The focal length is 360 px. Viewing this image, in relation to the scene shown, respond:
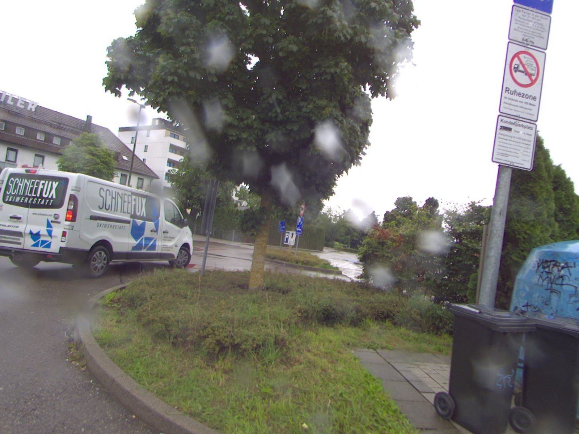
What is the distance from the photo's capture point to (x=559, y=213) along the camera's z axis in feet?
15.9

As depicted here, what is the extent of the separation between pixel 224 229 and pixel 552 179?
29.6m

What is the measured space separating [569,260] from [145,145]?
83.5 metres

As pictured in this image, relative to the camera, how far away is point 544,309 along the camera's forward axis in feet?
10.9

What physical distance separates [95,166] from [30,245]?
70.8 feet

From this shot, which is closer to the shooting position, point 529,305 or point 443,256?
point 529,305

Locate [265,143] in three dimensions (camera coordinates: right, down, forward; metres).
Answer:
(-0.32, -0.95, 4.81)

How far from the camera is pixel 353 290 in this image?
24.2ft

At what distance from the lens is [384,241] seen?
8956mm

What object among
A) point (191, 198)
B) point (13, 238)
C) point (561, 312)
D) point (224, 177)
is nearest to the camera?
point (561, 312)

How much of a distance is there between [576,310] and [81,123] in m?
58.4

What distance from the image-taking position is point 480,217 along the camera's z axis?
7317mm

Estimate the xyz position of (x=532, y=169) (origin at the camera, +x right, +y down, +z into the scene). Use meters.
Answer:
(3.09, -0.58, 4.45)

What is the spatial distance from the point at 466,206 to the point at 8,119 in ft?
162

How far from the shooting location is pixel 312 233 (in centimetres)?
4280

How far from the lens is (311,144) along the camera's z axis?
4674 millimetres

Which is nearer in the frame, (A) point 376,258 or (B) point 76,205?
(B) point 76,205

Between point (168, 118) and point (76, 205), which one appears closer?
point (168, 118)

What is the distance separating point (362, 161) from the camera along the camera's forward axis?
262 inches

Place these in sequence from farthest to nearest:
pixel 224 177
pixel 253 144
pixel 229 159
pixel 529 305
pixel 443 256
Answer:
pixel 443 256 > pixel 224 177 > pixel 229 159 > pixel 253 144 > pixel 529 305

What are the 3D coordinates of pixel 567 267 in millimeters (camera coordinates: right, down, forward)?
(2588, 452, 3225)

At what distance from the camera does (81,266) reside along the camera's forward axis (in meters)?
7.00

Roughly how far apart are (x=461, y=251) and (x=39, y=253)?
8.03 metres
